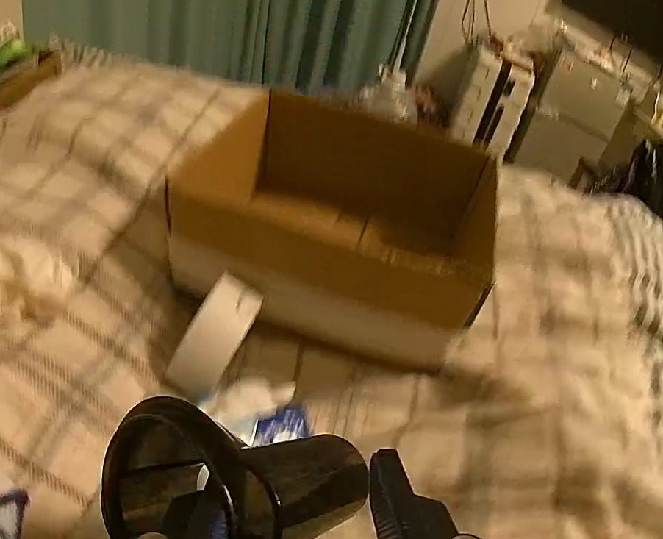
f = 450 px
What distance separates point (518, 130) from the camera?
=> 1.93 m
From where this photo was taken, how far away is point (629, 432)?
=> 0.26 m
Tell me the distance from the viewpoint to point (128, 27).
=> 1.28 m
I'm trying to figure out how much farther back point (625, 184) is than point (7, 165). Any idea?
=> 1.02 m
